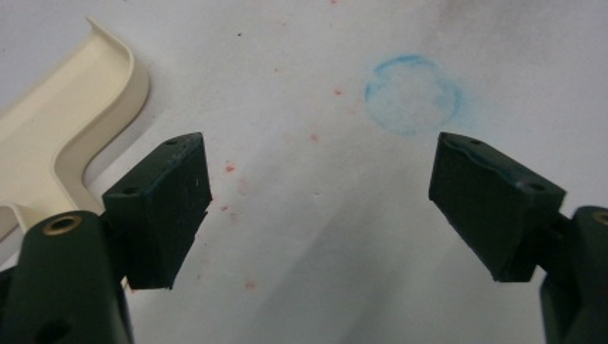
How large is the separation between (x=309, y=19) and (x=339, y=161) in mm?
103

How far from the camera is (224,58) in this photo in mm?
197

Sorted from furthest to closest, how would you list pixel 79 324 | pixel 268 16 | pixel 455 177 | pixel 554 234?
pixel 268 16 > pixel 455 177 > pixel 554 234 > pixel 79 324

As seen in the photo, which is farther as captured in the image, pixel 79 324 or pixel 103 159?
pixel 103 159

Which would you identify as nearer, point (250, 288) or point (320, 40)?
point (250, 288)

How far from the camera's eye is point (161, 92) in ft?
0.641

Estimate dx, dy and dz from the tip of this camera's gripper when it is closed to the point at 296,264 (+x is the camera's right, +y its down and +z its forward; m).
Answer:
(-0.008, 0.044, 0.025)

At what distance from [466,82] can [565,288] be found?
0.378 feet

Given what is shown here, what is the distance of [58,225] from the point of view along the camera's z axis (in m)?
0.071

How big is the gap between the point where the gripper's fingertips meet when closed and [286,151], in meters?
0.052

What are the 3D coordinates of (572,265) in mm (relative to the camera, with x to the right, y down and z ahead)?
(55, 19, 63)

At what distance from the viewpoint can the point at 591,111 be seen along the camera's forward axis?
135 millimetres

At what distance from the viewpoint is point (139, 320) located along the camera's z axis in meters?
0.136

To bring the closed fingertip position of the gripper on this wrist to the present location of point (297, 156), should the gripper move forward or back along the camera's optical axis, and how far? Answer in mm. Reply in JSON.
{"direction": "forward", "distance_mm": 47}

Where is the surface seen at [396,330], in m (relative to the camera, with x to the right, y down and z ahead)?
(0.034, 0.059, 0.115)

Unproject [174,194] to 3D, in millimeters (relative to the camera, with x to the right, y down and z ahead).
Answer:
(-34, 6, 82)

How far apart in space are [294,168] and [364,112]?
4.6cm

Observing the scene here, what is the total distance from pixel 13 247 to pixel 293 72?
0.182 m

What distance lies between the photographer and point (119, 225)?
7.2 centimetres

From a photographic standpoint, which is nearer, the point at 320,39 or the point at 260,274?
the point at 260,274

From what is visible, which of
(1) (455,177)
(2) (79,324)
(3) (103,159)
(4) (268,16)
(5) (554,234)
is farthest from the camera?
(4) (268,16)

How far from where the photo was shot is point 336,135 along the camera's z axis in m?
0.156

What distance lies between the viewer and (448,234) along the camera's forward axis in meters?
0.126

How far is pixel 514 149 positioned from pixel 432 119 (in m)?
0.037

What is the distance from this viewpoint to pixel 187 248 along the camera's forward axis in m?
0.089

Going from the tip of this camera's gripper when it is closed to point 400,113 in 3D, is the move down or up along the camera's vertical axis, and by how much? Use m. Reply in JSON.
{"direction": "up", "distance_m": 0.024}

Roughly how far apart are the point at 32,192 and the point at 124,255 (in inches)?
6.34
